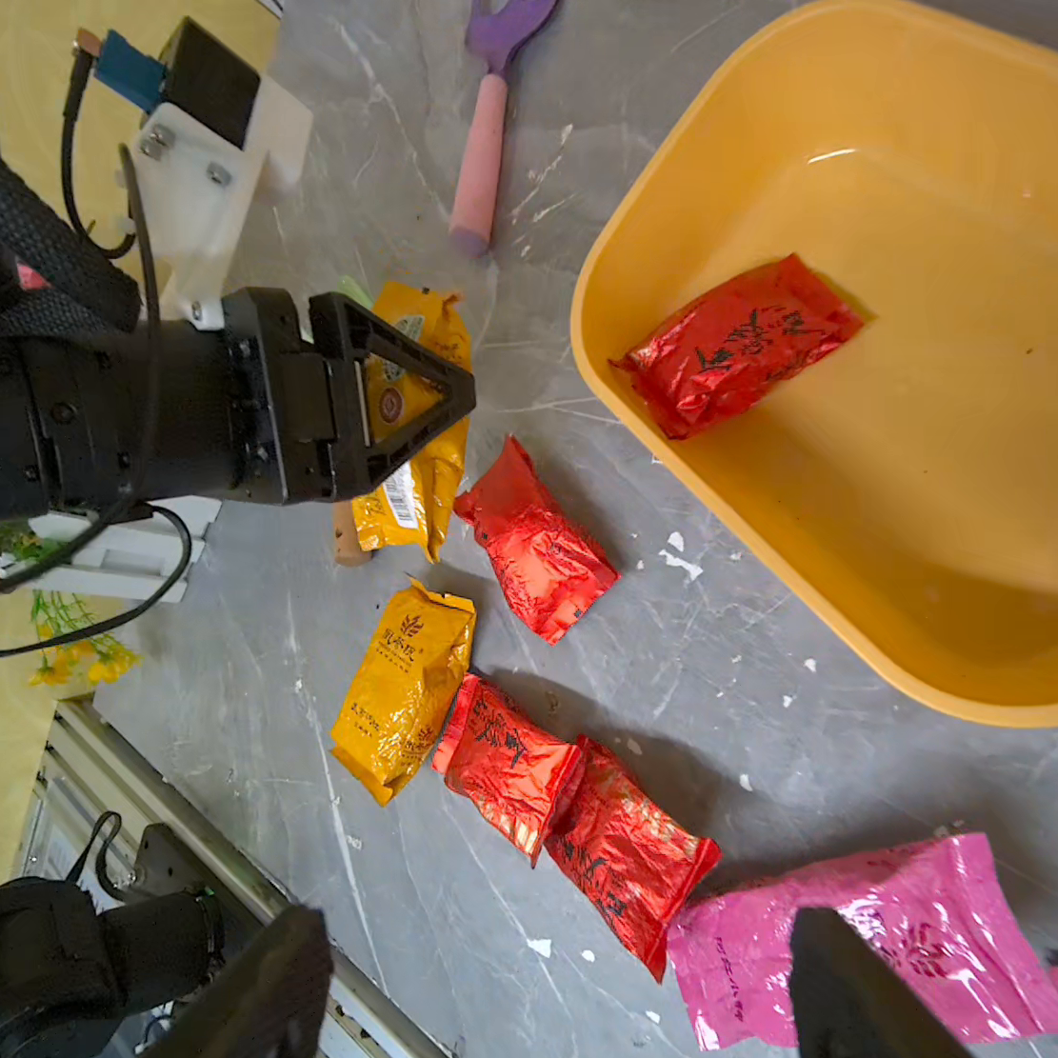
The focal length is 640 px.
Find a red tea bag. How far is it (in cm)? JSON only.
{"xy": [766, 323], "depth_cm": 26.6}
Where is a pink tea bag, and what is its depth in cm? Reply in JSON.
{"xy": [918, 898], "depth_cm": 20.9}
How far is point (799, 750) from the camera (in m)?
0.27
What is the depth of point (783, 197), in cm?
30.3
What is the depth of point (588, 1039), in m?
0.30
